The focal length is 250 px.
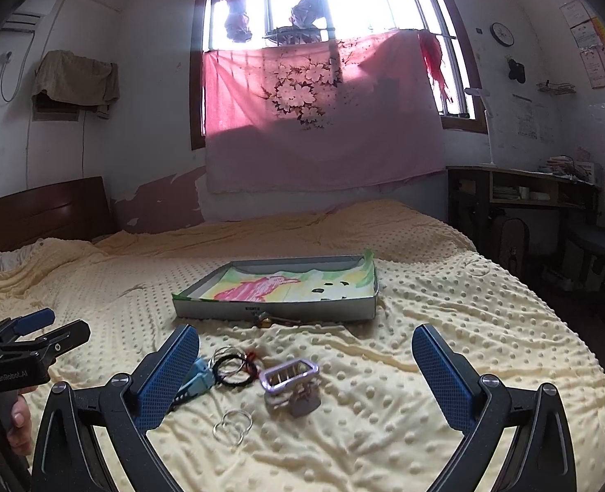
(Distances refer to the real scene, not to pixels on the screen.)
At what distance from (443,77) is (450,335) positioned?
1.541 metres

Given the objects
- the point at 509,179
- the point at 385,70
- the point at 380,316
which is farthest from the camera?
the point at 385,70

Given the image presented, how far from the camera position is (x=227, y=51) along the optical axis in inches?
46.63

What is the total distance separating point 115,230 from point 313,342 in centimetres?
193.8

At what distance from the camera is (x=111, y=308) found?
43.9 cm

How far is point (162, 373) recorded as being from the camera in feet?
0.235

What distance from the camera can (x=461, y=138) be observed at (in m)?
1.115

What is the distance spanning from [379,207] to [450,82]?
100.8 cm

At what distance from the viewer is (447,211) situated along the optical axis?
3.985ft

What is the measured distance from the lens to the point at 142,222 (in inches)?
60.88

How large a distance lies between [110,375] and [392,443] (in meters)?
0.335

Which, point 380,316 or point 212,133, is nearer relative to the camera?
point 380,316

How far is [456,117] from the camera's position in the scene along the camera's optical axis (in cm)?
109.8

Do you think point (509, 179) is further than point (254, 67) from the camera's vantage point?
No

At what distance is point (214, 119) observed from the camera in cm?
129.5

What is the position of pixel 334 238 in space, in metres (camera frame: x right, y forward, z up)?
(0.120, 0.953, 0.027)

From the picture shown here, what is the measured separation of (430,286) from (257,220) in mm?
1089

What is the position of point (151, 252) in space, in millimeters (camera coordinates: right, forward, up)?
(-773, 1135, -30)

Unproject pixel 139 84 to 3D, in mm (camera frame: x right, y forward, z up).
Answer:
(-1171, 1261, 1172)

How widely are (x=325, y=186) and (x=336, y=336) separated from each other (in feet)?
3.529

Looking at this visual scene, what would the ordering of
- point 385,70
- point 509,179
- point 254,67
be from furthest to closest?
point 254,67, point 385,70, point 509,179

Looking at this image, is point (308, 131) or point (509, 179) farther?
point (308, 131)

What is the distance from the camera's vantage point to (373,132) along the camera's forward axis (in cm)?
117.6
